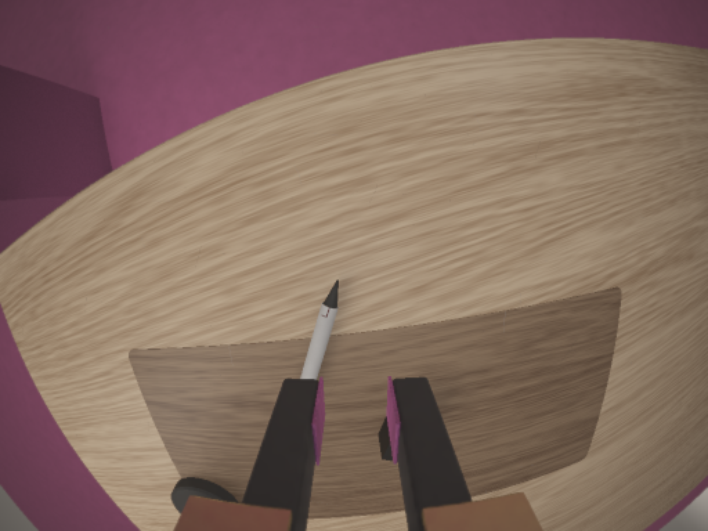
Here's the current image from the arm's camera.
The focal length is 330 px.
**I'm checking: the marker at column 321, row 335 further than 53 cm from the camera? True or false?**
False

**What distance is the surface at column 262, row 237 from the camera at?**
26.5 cm

**How much further from the lens than the surface at column 642, row 311 is the surface at column 49, row 115?**
41.8 cm

